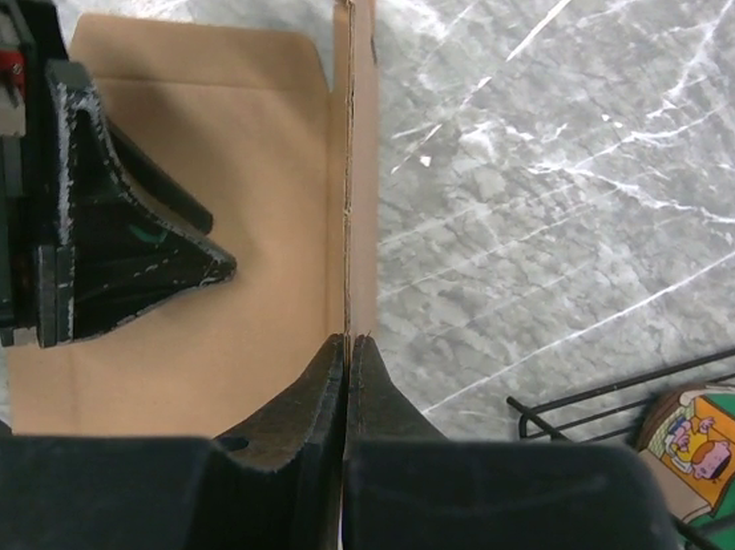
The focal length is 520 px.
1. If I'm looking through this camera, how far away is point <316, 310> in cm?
29.0 cm.
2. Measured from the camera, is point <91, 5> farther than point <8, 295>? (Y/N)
Y.
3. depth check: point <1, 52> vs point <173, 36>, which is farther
Point <173, 36>.
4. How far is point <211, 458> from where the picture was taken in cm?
3.5 cm.
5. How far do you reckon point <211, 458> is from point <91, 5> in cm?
28.0 cm.
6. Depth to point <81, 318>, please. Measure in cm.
19.5 cm.
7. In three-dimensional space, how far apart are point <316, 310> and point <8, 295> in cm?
15.1 cm.
